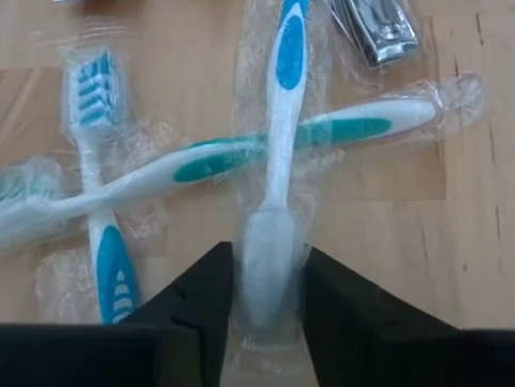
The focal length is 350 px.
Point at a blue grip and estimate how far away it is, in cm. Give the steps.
Position in the image: (118, 295)
Endpoints: (97, 277), (135, 270)
Size in pixels = sqrt((135 - 97)^2 + (277 - 270)^2) = 39 px
True size ≈ 1.2 cm
Distance from the camera = focal length * true size / size in pixels = 350 * 1.2 / 39 = 10.8 cm
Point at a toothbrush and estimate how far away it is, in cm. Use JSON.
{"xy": [94, 92], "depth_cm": 12.2}
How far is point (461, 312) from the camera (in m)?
0.102
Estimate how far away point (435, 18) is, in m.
0.129
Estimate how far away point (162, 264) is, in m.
0.116
